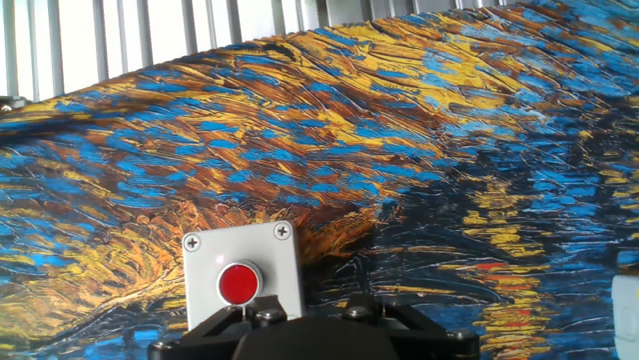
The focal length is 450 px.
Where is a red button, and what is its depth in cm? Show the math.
Pixel: (238, 283)
Endpoints: (218, 284), (259, 284)
Apparent size = 259 - 218 = 41 px
True size: about 2.6 cm
Depth = focal length * true size / apparent size = 450 * 2.6 / 41 = 28.5 cm
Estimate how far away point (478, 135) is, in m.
0.393
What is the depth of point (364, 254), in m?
0.379
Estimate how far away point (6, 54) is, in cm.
39.8
